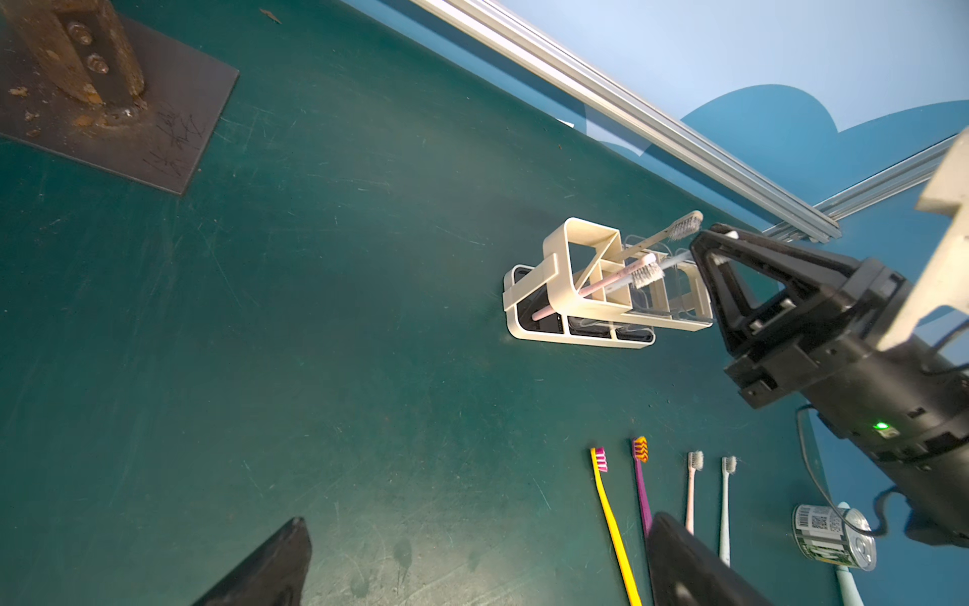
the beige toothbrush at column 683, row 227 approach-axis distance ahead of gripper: 20.7 cm
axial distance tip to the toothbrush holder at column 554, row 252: 24.7 cm
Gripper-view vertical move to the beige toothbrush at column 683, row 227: Up
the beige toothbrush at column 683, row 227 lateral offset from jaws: 16.1 cm to the right
